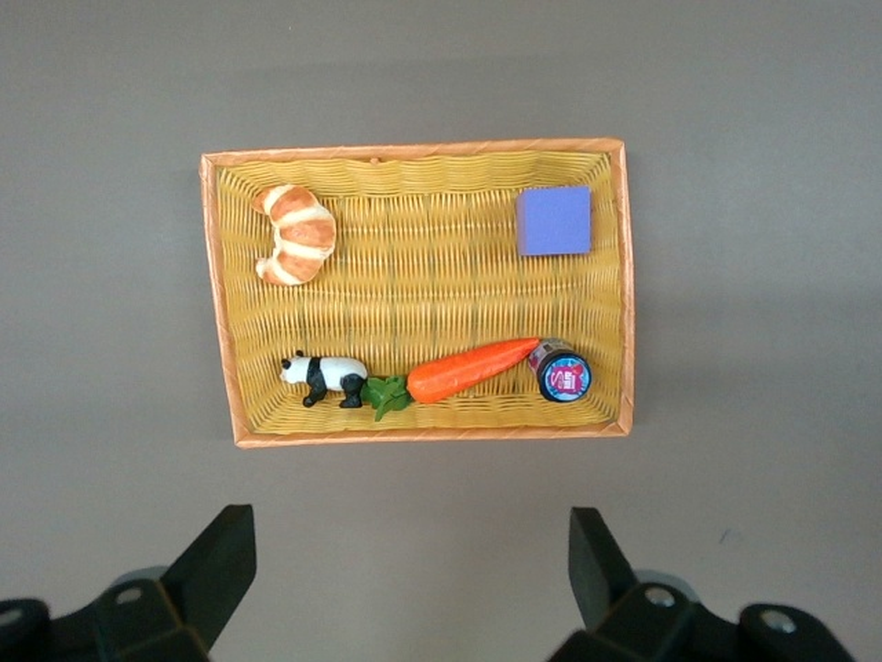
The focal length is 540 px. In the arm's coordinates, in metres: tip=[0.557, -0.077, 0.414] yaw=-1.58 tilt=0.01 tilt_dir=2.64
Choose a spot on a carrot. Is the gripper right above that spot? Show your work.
Carrot: at (448, 375)
Where the gripper would land: (438, 357)
Offset right in the picture ≈ 0.010 m
Offset up in the picture ≈ -0.017 m
Picture right, in the arm's axes = (cos(yaw), sin(yaw)) = (cos(-1.58), sin(-1.58)) = (-0.009, -1.000)
Picture up, in the arm's axes = (-sin(yaw), cos(yaw)) = (1.000, -0.009)
Move = offset right * picture right + offset up * picture up = 0.010 * (-0.009, -1.000) + (-0.017) * (1.000, -0.009) = (-0.017, -0.010) m
New position = tip + move = (0.557, -0.077) + (-0.017, -0.010) = (0.540, -0.087) m
Distance to move = sqrt((-0.017)^2 + (-0.010)^2) = 0.01972 m
Lined up (within 0.02 m)? 0.01972 < 0.02, so yes
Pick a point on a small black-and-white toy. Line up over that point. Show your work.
Small black-and-white toy: at (325, 373)
Where the gripper would land: (438, 357)
Offset right in the picture ≈ -0.117 m
Offset up in the picture ≈ -0.012 m
Picture right, in the arm's axes = (cos(yaw), sin(yaw)) = (cos(-1.58), sin(-1.58)) = (-0.009, -1.000)
Picture up, in the arm's axes = (-sin(yaw), cos(yaw)) = (1.000, -0.009)
Move = offset right * picture right + offset up * picture up = -0.117 * (-0.009, -1.000) + (-0.012) * (1.000, -0.009) = (-0.011, 0.117) m
New position = tip + move = (0.557, -0.077) + (-0.011, 0.117) = (0.546, 0.040) m
Distance to move = sqrt((-0.011)^2 + 0.117^2) = 0.118 m
Already lined up (within 0.02 m)? 0.118 >= 0.02, so no
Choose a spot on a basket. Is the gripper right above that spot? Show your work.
Basket: at (423, 282)
Where the gripper would land: (438, 357)
Offset right in the picture ≈ -0.015 m
Offset up in the picture ≈ 0.080 m
Picture right, in the arm's axes = (cos(yaw), sin(yaw)) = (cos(-1.58), sin(-1.58)) = (-0.009, -1.000)
Picture up, in the arm's axes = (-sin(yaw), cos(yaw)) = (1.000, -0.009)
Move = offset right * picture right + offset up * picture up = -0.015 * (-0.009, -1.000) + 0.080 * (1.000, -0.009) = (0.080, 0.014) m
New position = tip + move = (0.557, -0.077) + (0.080, 0.014) = (0.637, -0.063) m
Distance to move = sqrt(0.080^2 + 0.014^2) = 0.081 m
Lined up (within 0.02 m)? 0.081 >= 0.02, so no
